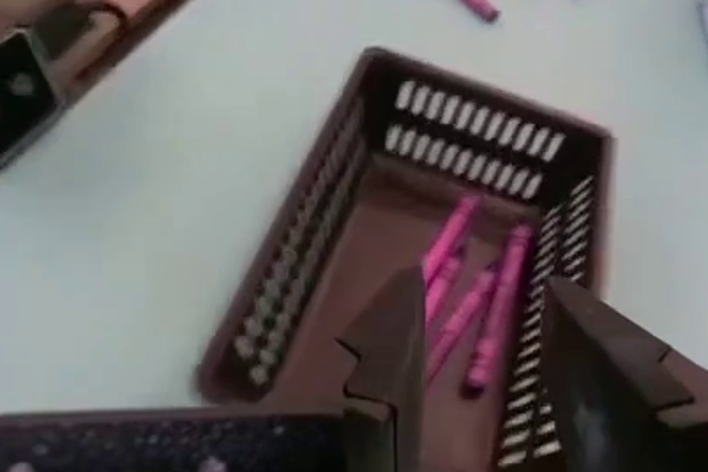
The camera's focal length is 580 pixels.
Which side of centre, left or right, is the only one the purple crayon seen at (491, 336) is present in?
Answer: Right.
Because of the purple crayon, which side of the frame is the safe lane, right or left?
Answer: Left.
